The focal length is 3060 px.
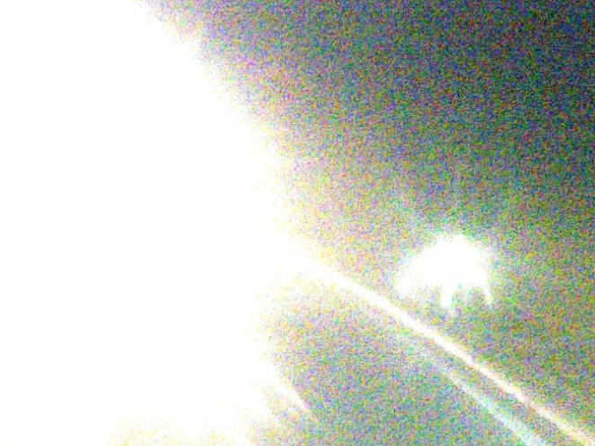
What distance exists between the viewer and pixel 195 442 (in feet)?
58.4

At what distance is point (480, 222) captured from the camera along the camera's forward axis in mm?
39249

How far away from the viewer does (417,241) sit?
39.1 meters

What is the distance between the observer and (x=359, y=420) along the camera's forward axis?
1936 cm

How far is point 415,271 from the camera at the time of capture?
39.4 metres

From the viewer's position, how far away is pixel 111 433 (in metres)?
18.4
